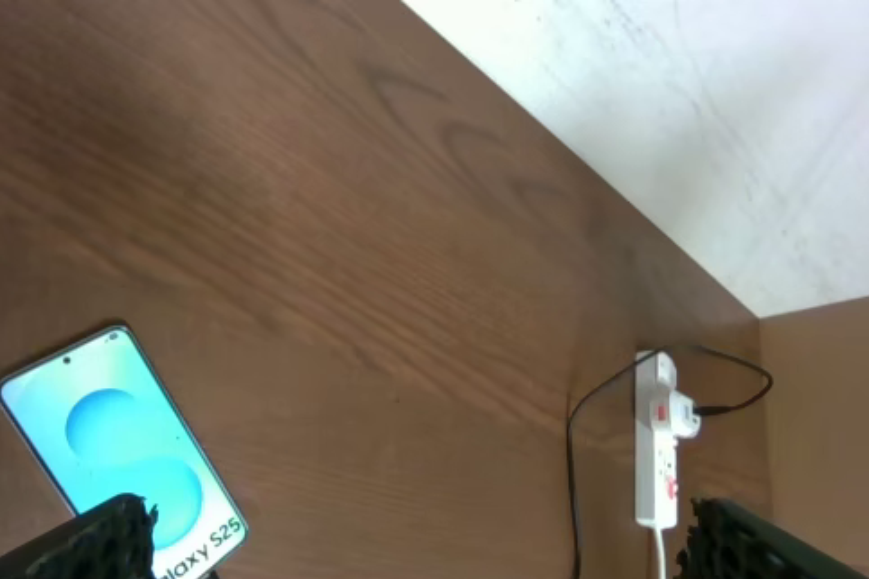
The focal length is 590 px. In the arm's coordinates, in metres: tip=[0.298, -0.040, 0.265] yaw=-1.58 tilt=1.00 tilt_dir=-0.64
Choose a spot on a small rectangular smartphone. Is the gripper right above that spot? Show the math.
Small rectangular smartphone: at (87, 405)
Where the gripper would land: (42, 504)
Error right in the image ≈ 0.011 m
Error up in the image ≈ 0.050 m
Image right, in the arm's axes = (cos(yaw), sin(yaw)) = (cos(-1.58), sin(-1.58)) = (-0.009, -1.000)
Image up, in the arm's axes = (-sin(yaw), cos(yaw)) = (1.000, -0.009)
Move = error right · image right + error up · image up = 0.011 · (-0.009, -1.000) + 0.050 · (1.000, -0.009) = (0.050, -0.011) m
New position = tip + move = (0.298, -0.040) + (0.050, -0.011) = (0.348, -0.051) m
Distance to move = √(0.050² + (-0.011)²) = 0.051 m
Lined up (within 0.02 m)? 0.051 ≥ 0.02, so no
